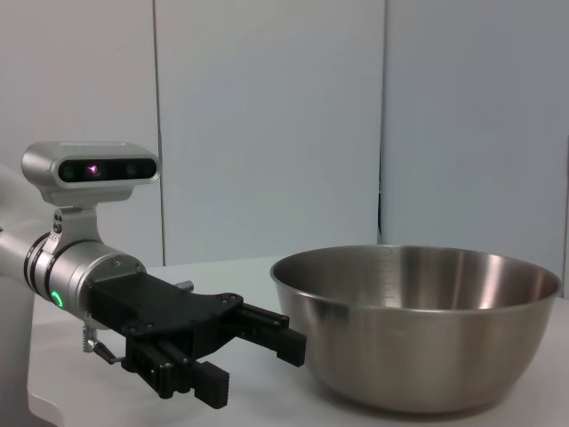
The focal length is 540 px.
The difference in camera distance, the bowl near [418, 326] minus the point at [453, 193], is -52 cm.
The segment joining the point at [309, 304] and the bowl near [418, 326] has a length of 8 cm.
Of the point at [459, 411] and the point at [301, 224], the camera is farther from the point at [301, 224].
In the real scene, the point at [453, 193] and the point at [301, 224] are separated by 28 cm, point to point.
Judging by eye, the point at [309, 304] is 38 cm from the camera.
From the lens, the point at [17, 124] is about 77 cm away.
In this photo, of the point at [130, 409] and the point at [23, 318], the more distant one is the point at [23, 318].
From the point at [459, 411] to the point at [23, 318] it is 65 cm.
